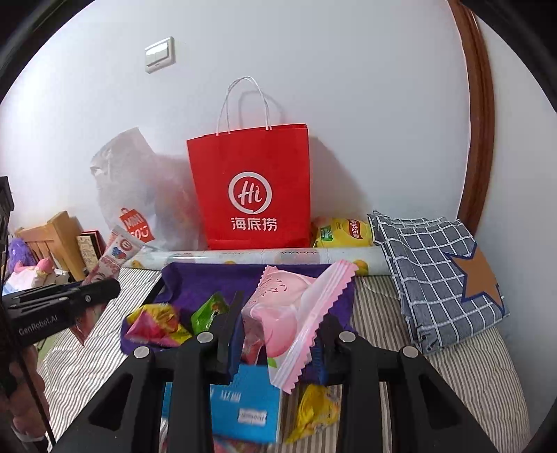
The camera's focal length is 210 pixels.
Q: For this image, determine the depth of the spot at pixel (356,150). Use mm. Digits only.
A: 427
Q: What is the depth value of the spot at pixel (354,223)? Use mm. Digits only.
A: 489
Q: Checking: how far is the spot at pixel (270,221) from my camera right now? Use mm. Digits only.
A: 421
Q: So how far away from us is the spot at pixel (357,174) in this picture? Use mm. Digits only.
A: 457
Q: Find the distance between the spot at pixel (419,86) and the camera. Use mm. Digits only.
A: 308
